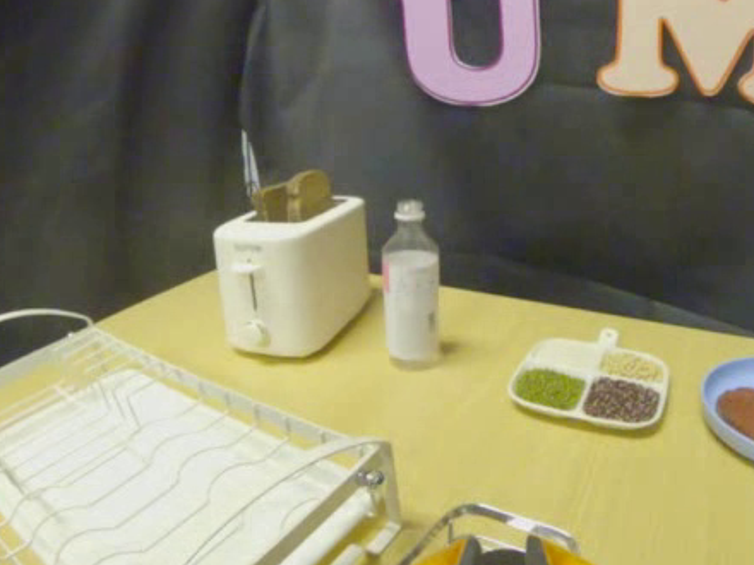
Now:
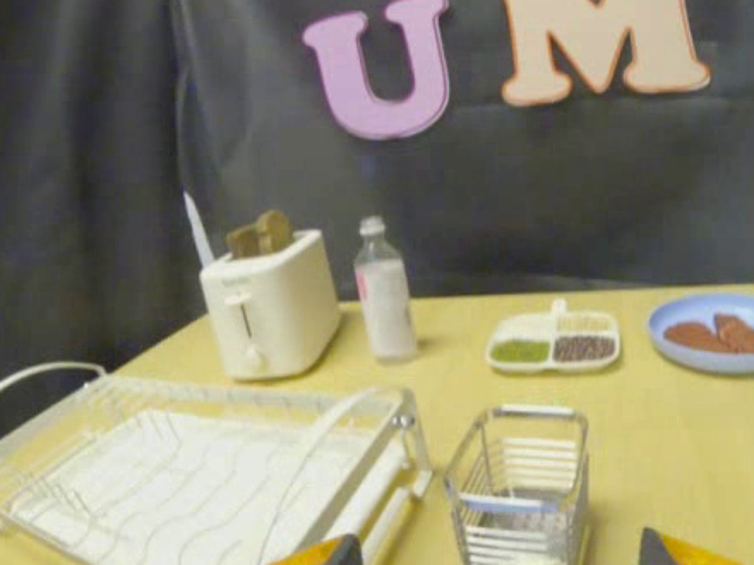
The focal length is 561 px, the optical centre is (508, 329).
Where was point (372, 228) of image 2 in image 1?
[410, 214]
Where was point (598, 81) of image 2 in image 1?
[710, 83]
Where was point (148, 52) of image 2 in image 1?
out of view
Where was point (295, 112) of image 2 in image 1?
[370, 62]
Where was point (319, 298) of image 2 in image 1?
[344, 274]
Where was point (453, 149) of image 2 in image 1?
[534, 130]
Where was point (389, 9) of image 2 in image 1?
out of view
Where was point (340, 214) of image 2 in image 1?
[395, 181]
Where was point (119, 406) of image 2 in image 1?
[100, 364]
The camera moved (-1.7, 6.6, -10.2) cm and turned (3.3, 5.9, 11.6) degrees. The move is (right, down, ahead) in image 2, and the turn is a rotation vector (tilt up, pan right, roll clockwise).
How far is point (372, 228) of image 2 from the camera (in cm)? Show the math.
Same point in image 1: (410, 214)
Lens distortion: too large to triangulate
Estimated depth ≈ 63.9 cm
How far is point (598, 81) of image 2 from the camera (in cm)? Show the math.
Same point in image 1: (710, 83)
Lens distortion: too large to triangulate
Estimated depth ≈ 82.4 cm
